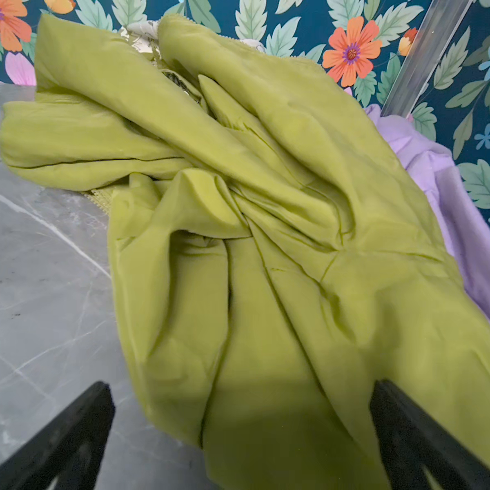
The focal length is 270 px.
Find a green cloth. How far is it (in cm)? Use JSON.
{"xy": [290, 293], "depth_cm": 14.3}
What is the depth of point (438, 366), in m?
0.112
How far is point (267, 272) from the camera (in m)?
0.150
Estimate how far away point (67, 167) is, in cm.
20.5
